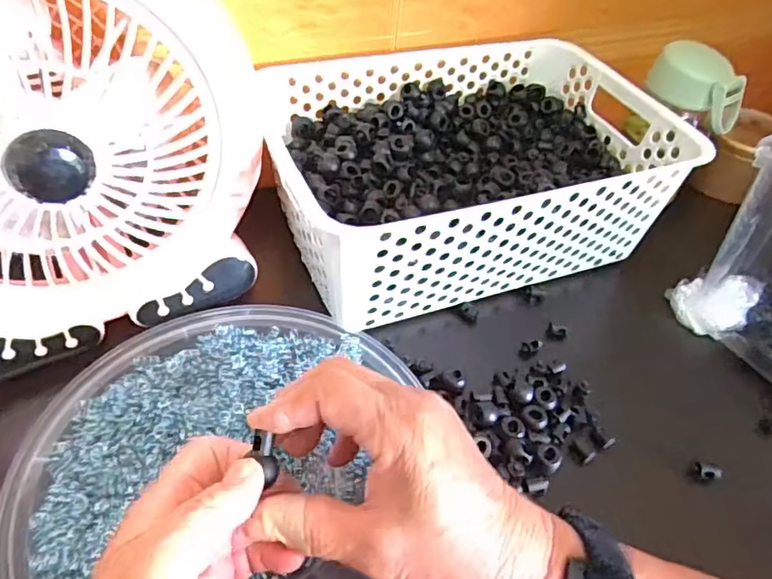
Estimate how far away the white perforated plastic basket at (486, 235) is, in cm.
44.8
